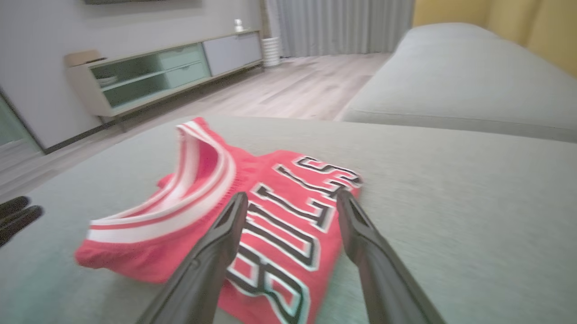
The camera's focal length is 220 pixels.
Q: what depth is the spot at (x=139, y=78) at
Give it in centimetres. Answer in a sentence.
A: From the lens, the spot at (x=139, y=78) is about 170.1 cm away.
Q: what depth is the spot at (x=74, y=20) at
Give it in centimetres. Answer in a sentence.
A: From the lens, the spot at (x=74, y=20) is about 145.4 cm away.
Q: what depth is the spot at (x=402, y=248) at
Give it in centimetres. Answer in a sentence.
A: From the lens, the spot at (x=402, y=248) is about 16.3 cm away.
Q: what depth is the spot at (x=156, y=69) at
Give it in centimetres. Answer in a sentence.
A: From the lens, the spot at (x=156, y=69) is about 181.6 cm away.
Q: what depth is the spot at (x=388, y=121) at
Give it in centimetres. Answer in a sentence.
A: From the lens, the spot at (x=388, y=121) is about 50.5 cm away.
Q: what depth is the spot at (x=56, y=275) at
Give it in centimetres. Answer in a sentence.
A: From the lens, the spot at (x=56, y=275) is about 20.8 cm away.
